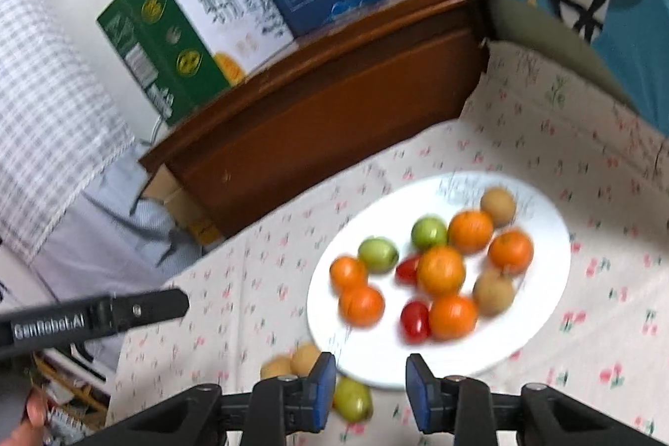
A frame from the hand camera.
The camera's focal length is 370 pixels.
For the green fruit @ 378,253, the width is 27 mm.
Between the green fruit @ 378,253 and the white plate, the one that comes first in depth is the white plate.
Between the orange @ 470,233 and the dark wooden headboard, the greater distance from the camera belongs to the dark wooden headboard.
